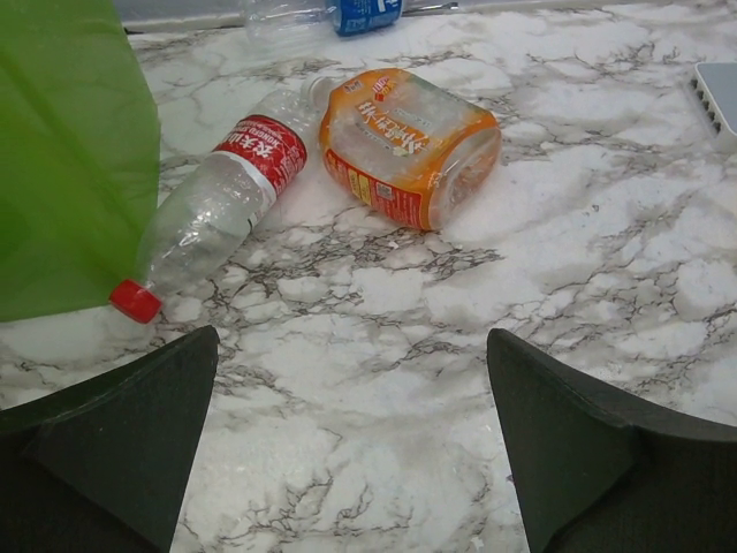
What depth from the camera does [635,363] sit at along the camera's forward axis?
334 millimetres

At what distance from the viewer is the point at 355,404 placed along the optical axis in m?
0.32

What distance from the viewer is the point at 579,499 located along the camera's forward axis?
0.278ft

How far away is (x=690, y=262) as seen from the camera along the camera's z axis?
375 millimetres

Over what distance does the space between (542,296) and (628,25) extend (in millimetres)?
382

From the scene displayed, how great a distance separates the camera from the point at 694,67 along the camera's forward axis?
45.7 cm

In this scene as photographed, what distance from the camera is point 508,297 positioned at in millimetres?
358

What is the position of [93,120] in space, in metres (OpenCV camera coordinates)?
(-0.177, -0.103, 0.283)

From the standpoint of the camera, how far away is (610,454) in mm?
73

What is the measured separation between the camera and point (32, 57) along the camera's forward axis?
0.22 metres

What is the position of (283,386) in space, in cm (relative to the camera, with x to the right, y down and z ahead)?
(-6.3, 7.5, 32.4)

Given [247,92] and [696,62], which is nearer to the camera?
[247,92]

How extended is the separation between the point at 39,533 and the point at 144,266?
0.27 m

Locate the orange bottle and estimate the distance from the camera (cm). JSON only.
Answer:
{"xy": [403, 144], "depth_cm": 36.9}

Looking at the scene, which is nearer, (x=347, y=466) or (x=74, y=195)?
(x=74, y=195)

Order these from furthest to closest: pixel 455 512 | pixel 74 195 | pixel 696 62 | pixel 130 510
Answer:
pixel 696 62 > pixel 455 512 > pixel 74 195 > pixel 130 510

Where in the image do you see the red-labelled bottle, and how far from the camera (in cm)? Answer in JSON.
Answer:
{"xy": [219, 202], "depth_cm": 33.4}

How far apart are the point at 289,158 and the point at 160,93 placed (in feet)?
0.65

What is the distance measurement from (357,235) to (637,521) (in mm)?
327
